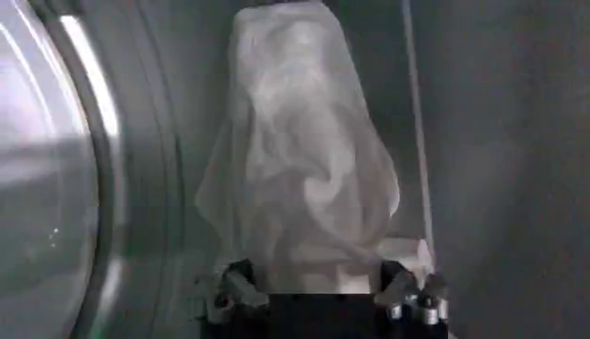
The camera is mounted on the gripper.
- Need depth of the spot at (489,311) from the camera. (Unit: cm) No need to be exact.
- Approximately 21 cm.
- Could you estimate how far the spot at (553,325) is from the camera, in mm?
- Looks like 200 mm.
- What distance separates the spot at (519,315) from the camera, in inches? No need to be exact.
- About 8 in.
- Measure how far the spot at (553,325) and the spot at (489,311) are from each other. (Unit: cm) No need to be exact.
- Around 4 cm, point to point.
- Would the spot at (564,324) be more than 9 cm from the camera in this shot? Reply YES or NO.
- YES
